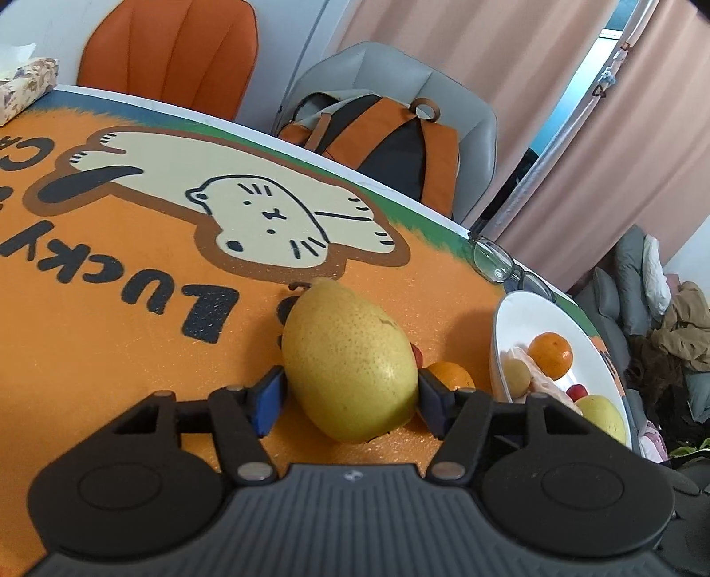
Prompt: Gust hitting the small red fruit at (577, 389) on its centre-facing side: would it move left or right in the photo?
Response: right

Prompt: If the large yellow fruit at (597, 409) started tipping sideways toward the large smooth yellow pear at (349, 359), which side of the large yellow fruit at (597, 409), right or left as the camera sees it, would need a brace?
Response: left

Prompt: If the small red fruit at (577, 389) were shoved to the right across the picture, would it head toward the edge or the middle?
Response: the edge

Prompt: If a detector's box slid from the large yellow fruit at (597, 409) onto the large smooth yellow pear at (349, 359) by mistake, did it slide left or right?
Response: left

